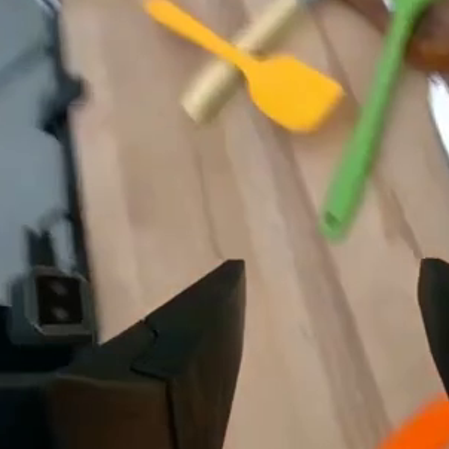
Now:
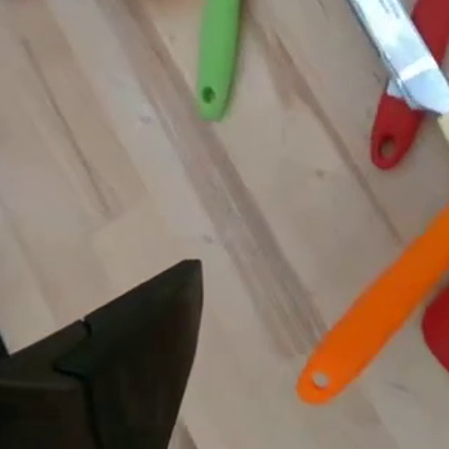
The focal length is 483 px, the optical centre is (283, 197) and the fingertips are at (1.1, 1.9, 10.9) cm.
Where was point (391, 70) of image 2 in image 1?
out of view
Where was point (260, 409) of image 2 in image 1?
out of view
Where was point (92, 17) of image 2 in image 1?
[255, 149]
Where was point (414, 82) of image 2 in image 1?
out of view
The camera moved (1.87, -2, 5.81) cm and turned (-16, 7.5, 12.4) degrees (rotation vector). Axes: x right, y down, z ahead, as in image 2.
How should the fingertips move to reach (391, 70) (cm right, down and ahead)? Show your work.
Match in image 1: out of view, so can't triangulate
Depth by eye ~ 17.7 cm
Right of the camera = (x - centre x) * depth / focal length = (391 - 283) * 17.7 / 483 = 4.0 cm
Down from the camera = (y - centre y) * depth / focal length = (70 - 197) * 17.7 / 483 = -4.7 cm
Offset = (right, down, depth) - fingertips = (4.0, -4.7, 17.7) - (1.1, 1.9, 10.9) = (2.9, -6.6, 6.8) cm
If I closed now, would that point be between the fingertips? no
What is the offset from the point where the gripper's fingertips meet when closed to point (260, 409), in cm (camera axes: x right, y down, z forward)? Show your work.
Match in image 1: out of view, so can't triangulate
Depth by eye ~ 22.6 cm
Right of the camera = (x - centre x) * depth / focal length = (260 - 283) * 22.6 / 483 = -1.1 cm
Down from the camera = (y - centre y) * depth / focal length = (409 - 197) * 22.6 / 483 = 9.9 cm
Offset = (right, down, depth) - fingertips = (-1.1, 9.9, 22.6) - (1.1, 1.9, 10.9) = (-2.2, 8.0, 11.7) cm
If I closed now, would that point be between the fingertips? no
